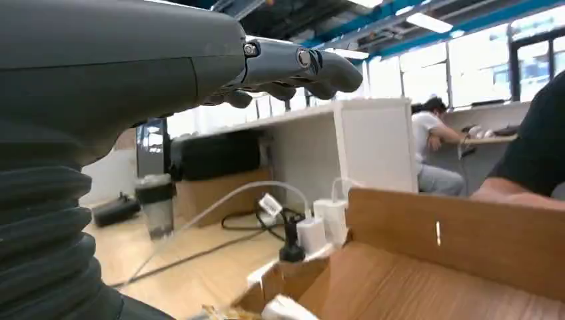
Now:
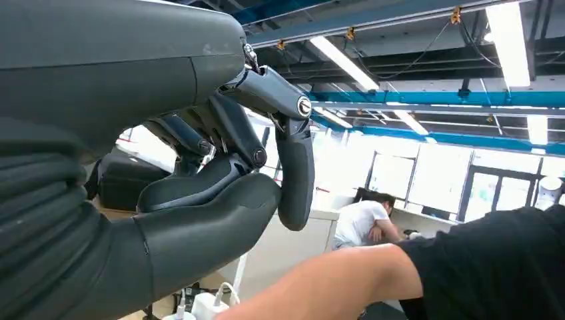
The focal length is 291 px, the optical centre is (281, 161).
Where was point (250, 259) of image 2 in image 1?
[348, 161]
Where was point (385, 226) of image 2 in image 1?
[441, 132]
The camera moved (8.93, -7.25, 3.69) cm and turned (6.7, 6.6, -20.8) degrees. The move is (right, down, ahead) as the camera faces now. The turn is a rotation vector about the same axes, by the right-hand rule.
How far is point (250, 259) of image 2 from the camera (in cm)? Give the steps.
Same point in image 1: (348, 161)
Lens distortion: small
Without the rotation = (348, 161) rotated by (-6.7, -6.6, 20.8) degrees = (304, 212)
Parallax in x = 304 - 250 = 54 px
Pixels from centre = 304 - 281 = 23 px
Depth = (focal length * move right - pixels from centre * move ahead) / parallax = (291 * 8.93 - 23 * 3.69) / 54 = (2598.63 - 84.87) / 54 = 2513.76 / 54 = 46.6 cm
